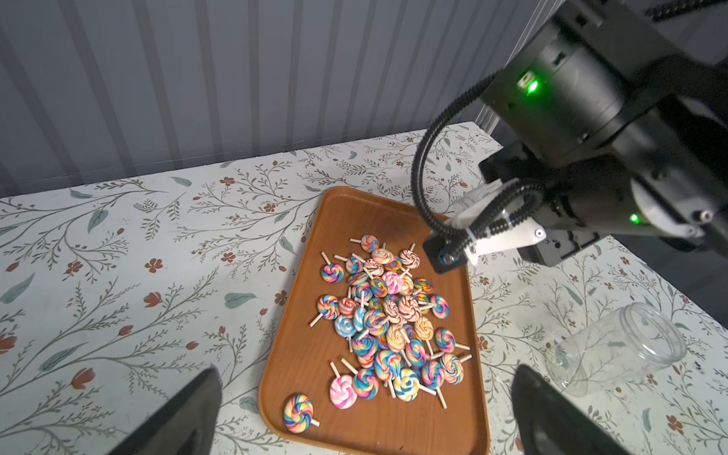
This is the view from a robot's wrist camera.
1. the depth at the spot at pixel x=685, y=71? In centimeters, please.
11.6
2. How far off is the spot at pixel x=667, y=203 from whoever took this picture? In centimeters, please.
13.6
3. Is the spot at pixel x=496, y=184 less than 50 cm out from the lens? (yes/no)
Yes.
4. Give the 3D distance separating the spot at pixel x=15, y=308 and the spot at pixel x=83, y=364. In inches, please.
3.4
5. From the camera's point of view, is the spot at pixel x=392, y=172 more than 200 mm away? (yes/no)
Yes.
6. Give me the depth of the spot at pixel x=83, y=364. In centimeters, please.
25.6
